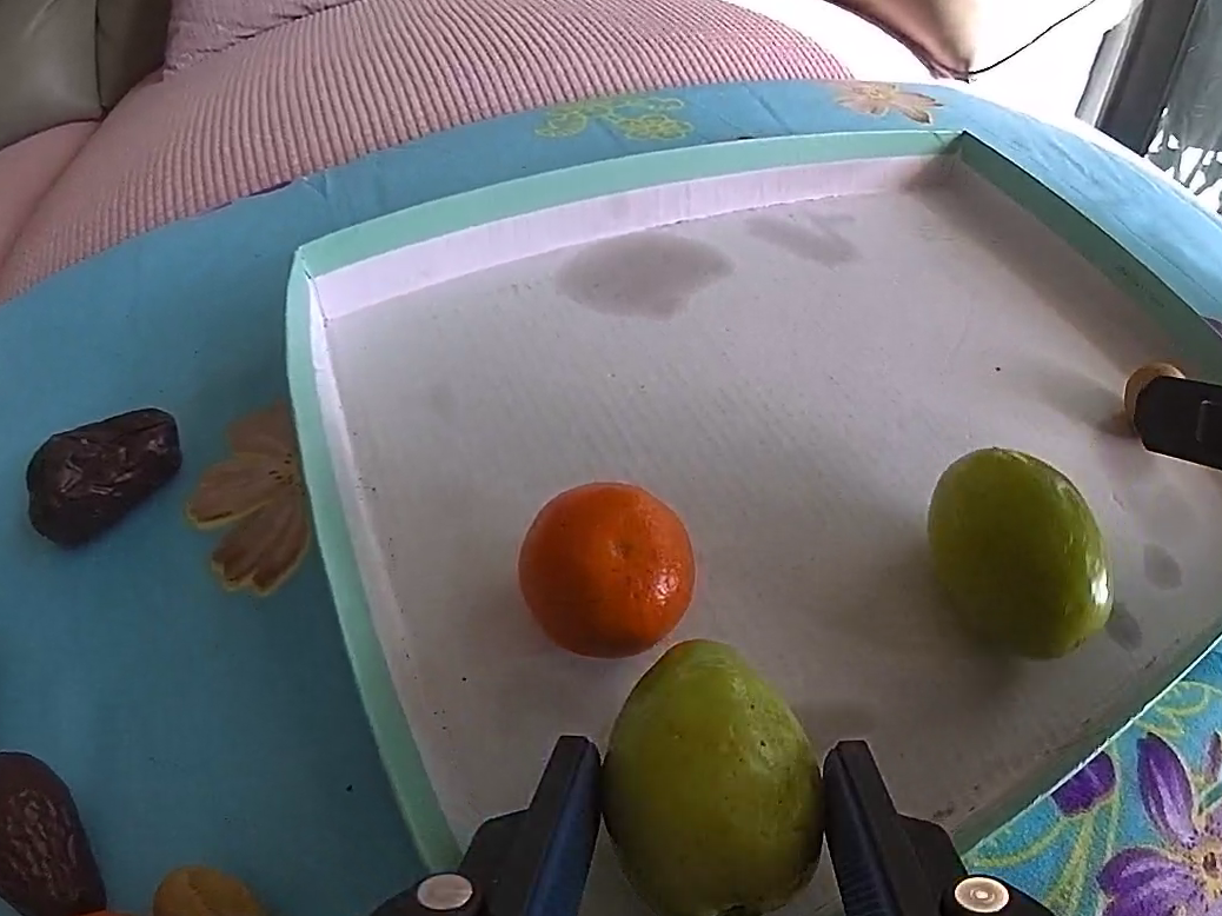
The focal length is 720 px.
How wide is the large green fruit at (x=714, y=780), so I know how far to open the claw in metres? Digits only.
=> 0.035
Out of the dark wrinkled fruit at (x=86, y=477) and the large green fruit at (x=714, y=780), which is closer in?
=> large green fruit
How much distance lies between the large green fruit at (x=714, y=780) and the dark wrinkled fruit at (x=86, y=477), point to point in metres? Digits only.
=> 0.193
